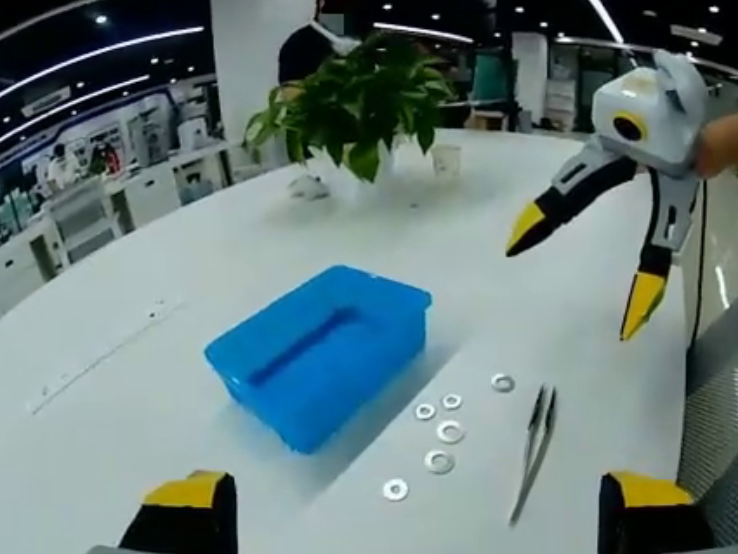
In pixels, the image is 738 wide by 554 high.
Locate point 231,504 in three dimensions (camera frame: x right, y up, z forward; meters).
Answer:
(-0.046, -0.070, 0.094)

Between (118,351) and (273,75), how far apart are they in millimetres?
3628

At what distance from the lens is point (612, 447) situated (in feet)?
0.66

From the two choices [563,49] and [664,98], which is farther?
[563,49]

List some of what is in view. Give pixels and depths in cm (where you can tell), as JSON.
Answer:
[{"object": "potted green plant", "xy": [358, 103], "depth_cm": 53.7}, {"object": "white power strip", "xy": [91, 360]}, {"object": "empty blue container", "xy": [318, 348], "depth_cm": 34.4}]

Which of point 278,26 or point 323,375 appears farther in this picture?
point 278,26

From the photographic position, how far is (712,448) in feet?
0.63

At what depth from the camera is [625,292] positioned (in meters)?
0.36

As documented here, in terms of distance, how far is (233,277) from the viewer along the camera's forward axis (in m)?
0.52

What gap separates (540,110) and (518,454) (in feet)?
21.89

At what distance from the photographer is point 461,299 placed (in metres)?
0.40

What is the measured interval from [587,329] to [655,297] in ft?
0.41

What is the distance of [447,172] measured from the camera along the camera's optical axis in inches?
31.20

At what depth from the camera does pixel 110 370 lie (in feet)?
1.16

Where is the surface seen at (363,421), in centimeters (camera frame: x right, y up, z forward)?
(-0.6, -10.9, 26.4)

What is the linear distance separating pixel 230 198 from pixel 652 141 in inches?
39.08

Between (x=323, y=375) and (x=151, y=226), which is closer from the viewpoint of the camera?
(x=323, y=375)

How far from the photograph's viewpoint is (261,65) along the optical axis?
317.7cm
